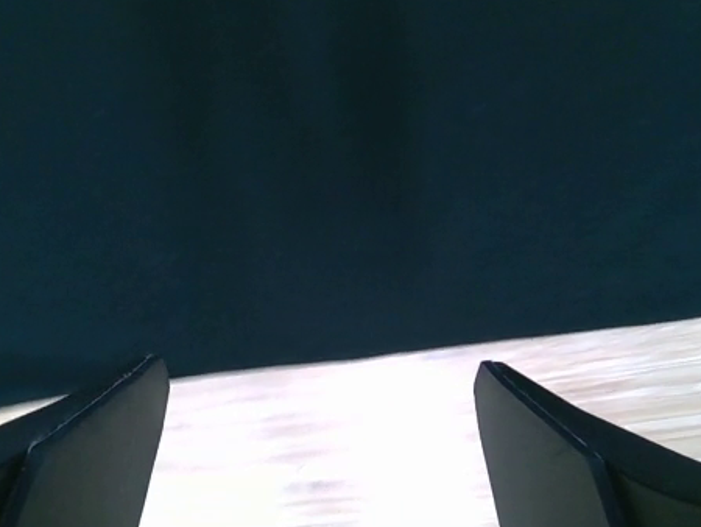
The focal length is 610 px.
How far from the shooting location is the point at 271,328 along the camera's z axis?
0.743 feet

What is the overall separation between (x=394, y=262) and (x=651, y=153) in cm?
8.7

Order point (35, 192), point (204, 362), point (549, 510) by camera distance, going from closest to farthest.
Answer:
point (549, 510) < point (35, 192) < point (204, 362)

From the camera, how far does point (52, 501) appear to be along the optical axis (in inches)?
3.42

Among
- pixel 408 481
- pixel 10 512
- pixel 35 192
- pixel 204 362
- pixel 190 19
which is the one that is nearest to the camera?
pixel 10 512

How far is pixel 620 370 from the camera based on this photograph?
0.232m

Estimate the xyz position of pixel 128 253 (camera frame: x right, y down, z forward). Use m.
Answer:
(-0.079, -0.004, 0.214)

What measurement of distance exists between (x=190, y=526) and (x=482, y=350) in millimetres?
164

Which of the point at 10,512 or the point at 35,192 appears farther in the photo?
the point at 35,192

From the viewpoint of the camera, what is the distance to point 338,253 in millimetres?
212

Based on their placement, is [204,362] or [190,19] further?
[204,362]

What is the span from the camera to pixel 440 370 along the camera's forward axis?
234mm

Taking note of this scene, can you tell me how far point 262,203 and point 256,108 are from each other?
0.103 ft

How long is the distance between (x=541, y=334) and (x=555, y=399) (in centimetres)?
11.5

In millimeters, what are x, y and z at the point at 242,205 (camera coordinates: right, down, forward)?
(-36, -19, 205)

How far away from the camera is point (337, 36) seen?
0.592 ft

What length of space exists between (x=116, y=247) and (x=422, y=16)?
0.127m

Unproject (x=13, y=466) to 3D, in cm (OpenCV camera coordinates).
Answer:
(-4.5, 2.7, 7.8)

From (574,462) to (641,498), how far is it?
0.061 feet

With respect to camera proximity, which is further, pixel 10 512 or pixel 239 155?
pixel 239 155

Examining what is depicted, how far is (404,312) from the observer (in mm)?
222

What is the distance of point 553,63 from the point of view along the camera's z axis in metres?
0.182

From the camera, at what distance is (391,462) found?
257 mm
